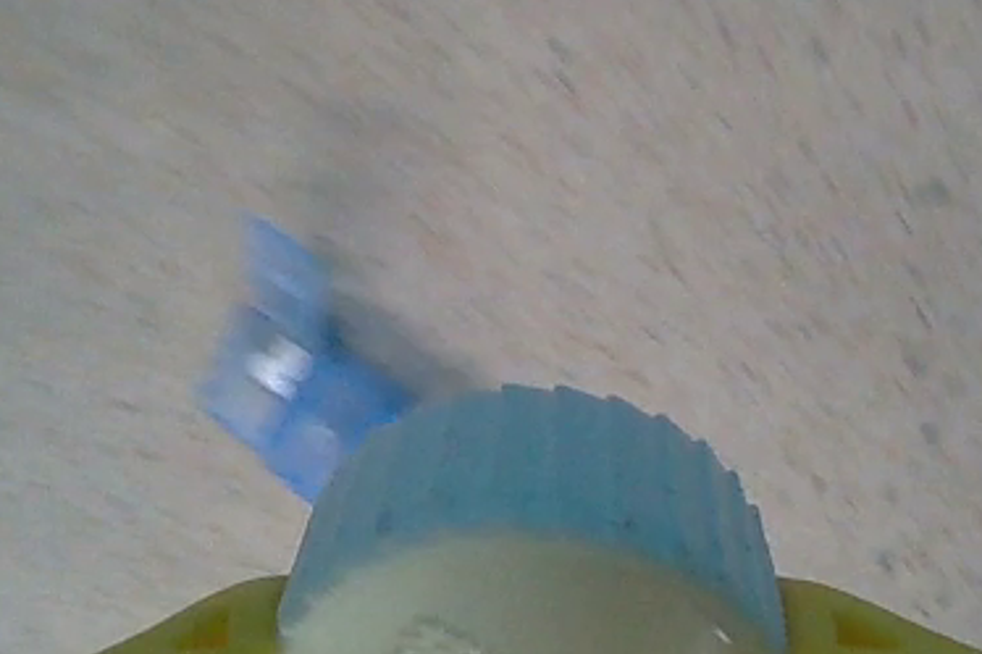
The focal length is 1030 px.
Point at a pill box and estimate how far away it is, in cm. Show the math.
Location: (287, 374)
Opposite edges: (218, 423), (333, 311)
Size in the image = sqrt((333 - 218)**2 + (423 - 311)**2) = 161 px
Physical size ~ 5.0 cm
Depth = focal length * physical size / size in the image = 1030 * 5.0 / 161 = 32.0 cm
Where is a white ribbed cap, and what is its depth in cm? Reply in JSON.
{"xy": [529, 636], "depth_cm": 7.5}
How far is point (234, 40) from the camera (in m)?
0.34
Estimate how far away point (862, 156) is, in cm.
26.6
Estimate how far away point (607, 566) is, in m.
0.07
